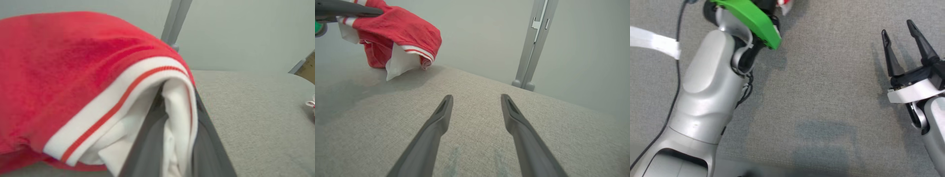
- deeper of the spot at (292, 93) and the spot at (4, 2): spot at (292, 93)
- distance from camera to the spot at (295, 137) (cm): 27.6
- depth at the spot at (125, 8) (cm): 42.3
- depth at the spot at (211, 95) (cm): 28.0
